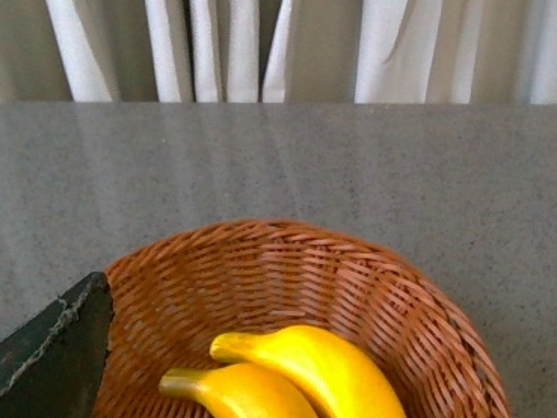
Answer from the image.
Between pixel [15, 39] and pixel [378, 346], the one more in the foreground is pixel [378, 346].
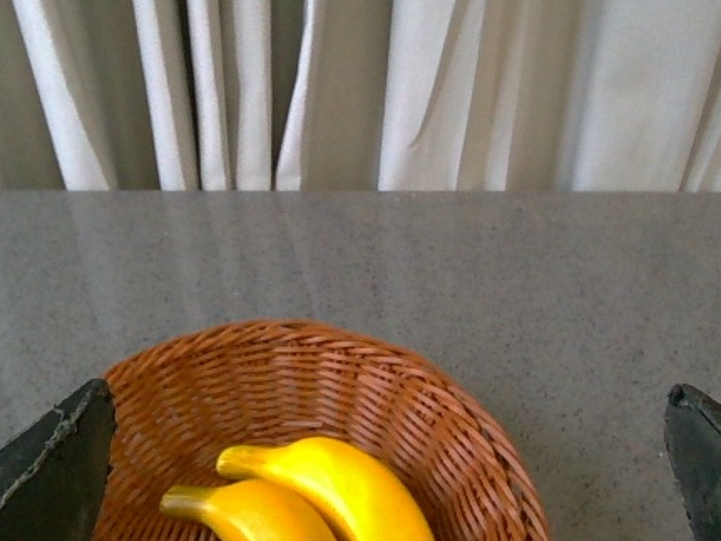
Between pixel [138, 260] and pixel [243, 412], the one more in the foreground is pixel [243, 412].
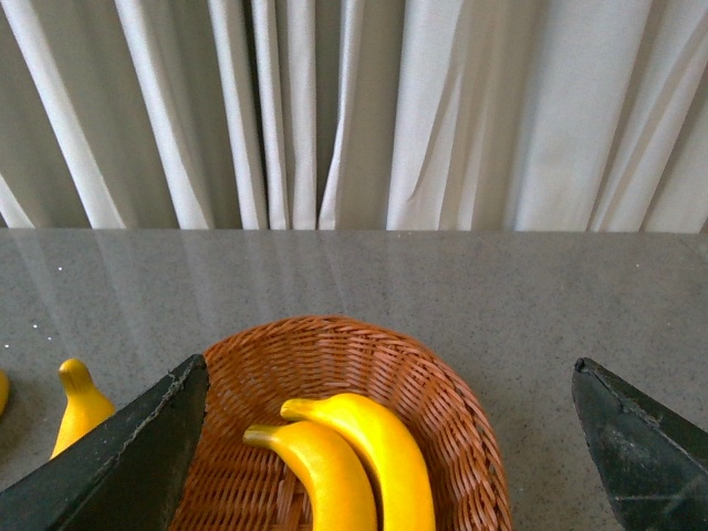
Between pixel [49, 268] and pixel [76, 480], the one more in the foreground is pixel [76, 480].
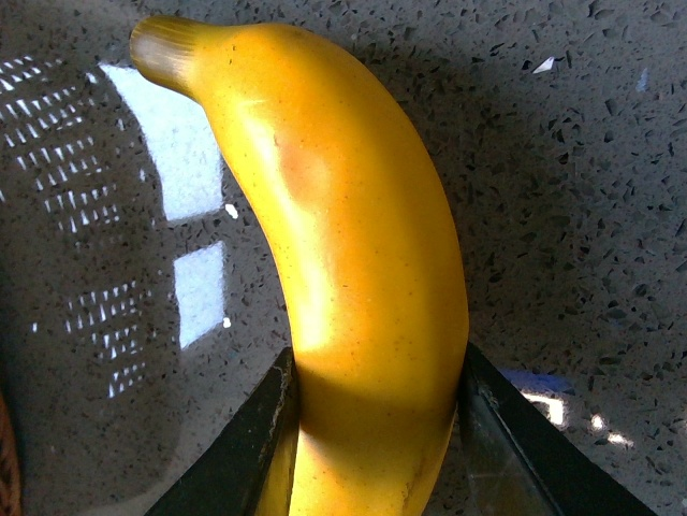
Between pixel [511, 201] and pixel [158, 251], the one more in the foreground is pixel [511, 201].
